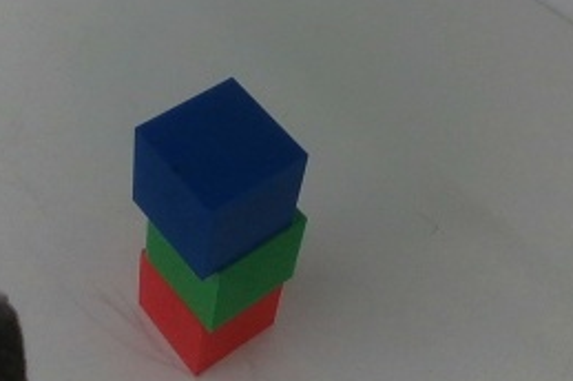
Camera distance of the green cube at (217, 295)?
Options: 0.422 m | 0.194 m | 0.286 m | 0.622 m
0.422 m
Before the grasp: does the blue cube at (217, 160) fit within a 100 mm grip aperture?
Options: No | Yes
Yes
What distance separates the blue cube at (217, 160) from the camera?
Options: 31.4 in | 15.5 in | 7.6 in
15.5 in
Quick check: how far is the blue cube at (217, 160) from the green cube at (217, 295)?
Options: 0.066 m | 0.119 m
0.066 m
